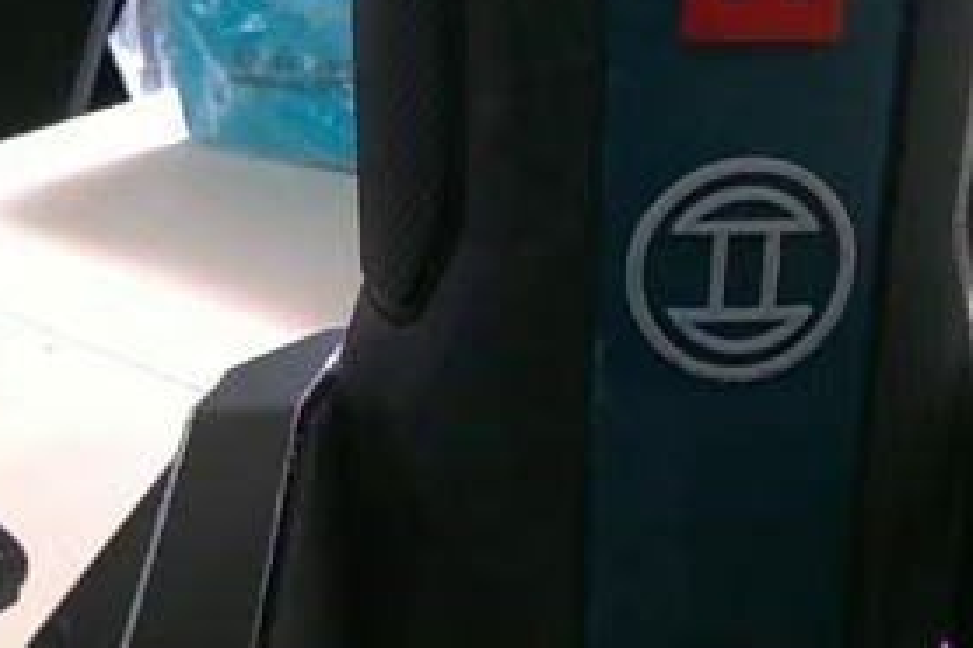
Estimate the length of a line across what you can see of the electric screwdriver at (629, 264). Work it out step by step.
True size ≈ 3.2 cm
Edges: (365, 261), (967, 270)
Apparent size = √((967 − 365)² + (270 − 261)²) = 602 px
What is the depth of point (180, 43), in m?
0.719
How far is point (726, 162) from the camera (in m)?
0.065
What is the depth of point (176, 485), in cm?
7.4
